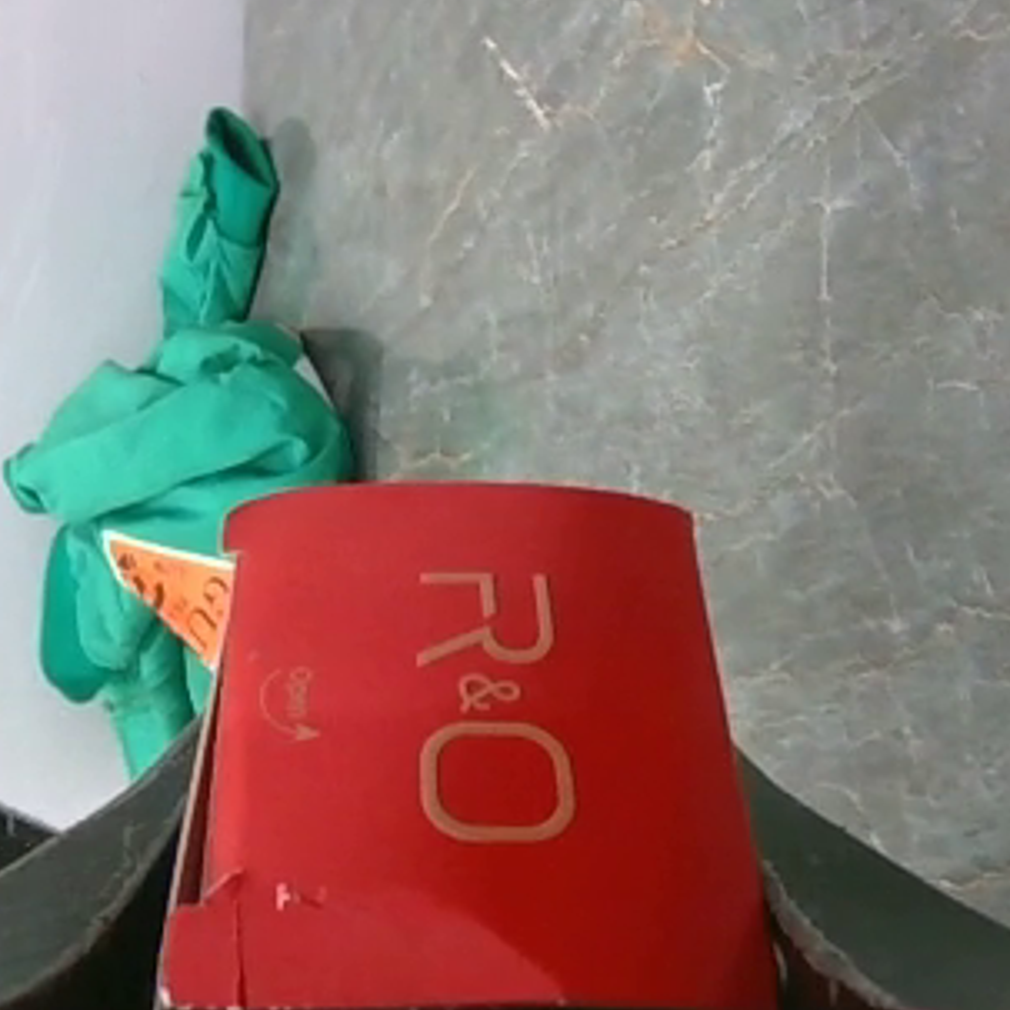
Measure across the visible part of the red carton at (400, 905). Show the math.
Real size: about 3.8 cm
Endpoints: (175, 905), (761, 905)
Size in pixels = 761 - 175 = 586 px
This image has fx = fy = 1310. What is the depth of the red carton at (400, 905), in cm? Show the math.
Distance from the camera = focal length * real size / size in pixels = 1310 * 3.8 / 586 = 8.5 cm
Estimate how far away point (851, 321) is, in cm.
29.0
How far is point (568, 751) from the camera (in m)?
0.092
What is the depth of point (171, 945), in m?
0.079
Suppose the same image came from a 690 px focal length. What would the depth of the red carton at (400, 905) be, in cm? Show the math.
Distance from the camera = focal length * real size / size in pixels = 690 * 3.8 / 586 = 4.5 cm
